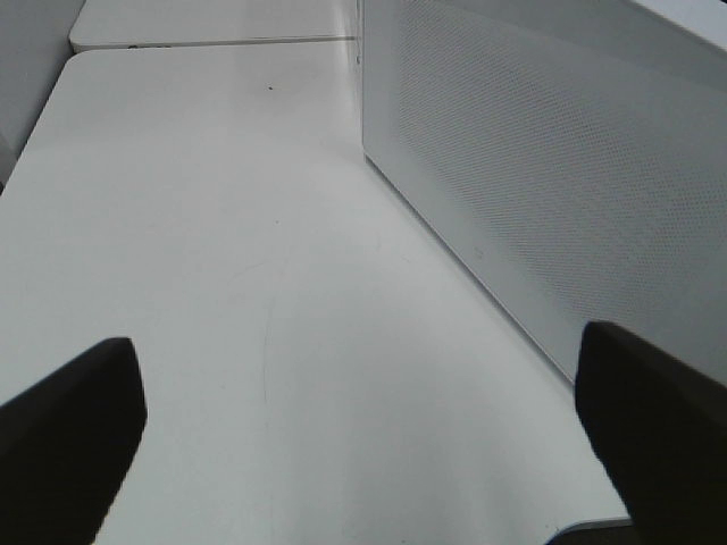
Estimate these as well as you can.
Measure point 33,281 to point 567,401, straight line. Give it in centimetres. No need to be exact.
approx. 42 centimetres

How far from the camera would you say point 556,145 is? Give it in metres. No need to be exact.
approx. 0.32 metres

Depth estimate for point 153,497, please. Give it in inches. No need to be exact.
approx. 14 inches

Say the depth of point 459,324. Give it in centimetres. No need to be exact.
approx. 43 centimetres

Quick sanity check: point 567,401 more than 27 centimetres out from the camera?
yes

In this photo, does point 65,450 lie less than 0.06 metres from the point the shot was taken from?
no

